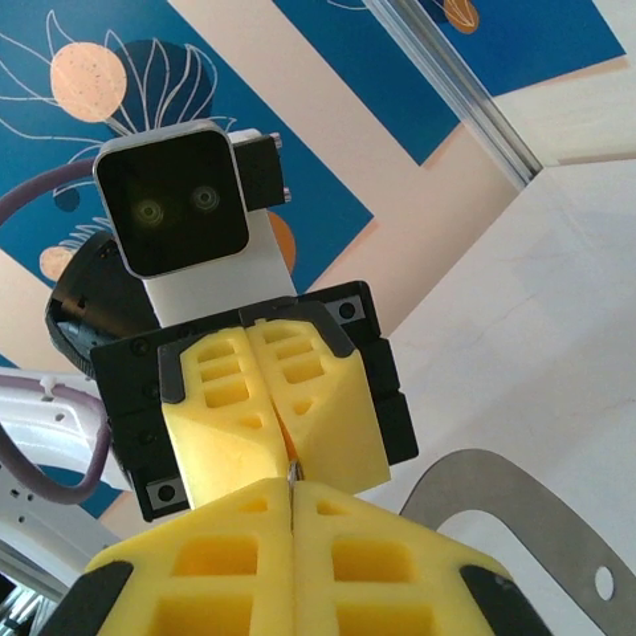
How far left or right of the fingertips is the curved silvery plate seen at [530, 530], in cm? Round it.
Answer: Approximately 19 centimeters to the right.
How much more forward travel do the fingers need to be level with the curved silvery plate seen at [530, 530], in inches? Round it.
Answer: Approximately 9 inches.
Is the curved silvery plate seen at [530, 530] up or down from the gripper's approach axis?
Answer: Shift down.
